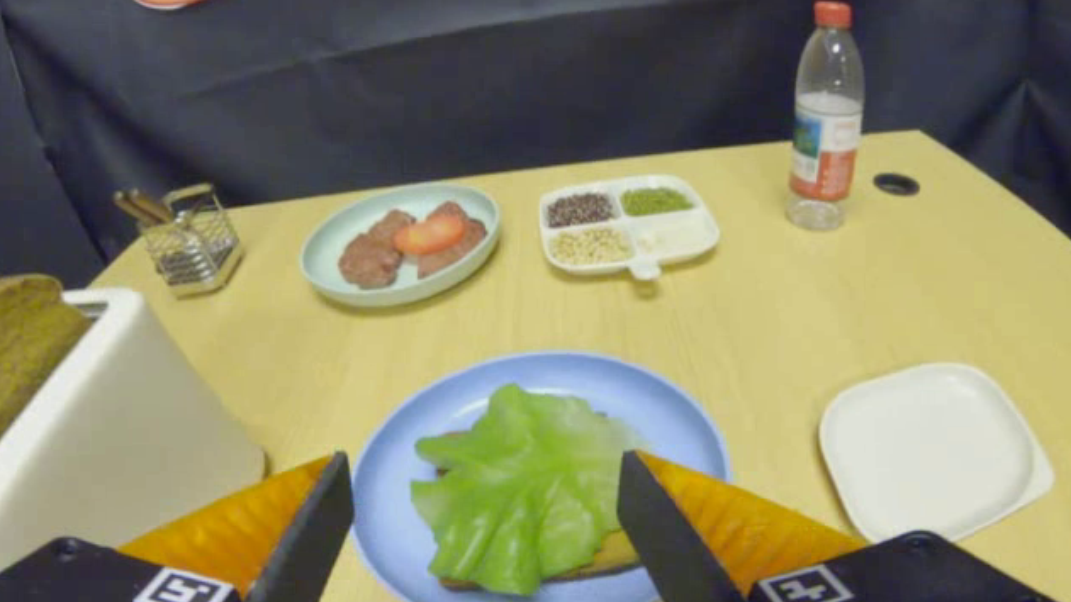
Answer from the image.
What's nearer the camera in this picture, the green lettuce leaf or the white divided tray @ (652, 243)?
the green lettuce leaf
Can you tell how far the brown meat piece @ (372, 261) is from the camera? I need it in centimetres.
about 52.8cm
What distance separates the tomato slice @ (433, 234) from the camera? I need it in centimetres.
about 53.7cm
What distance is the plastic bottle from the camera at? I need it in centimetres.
about 39.8cm
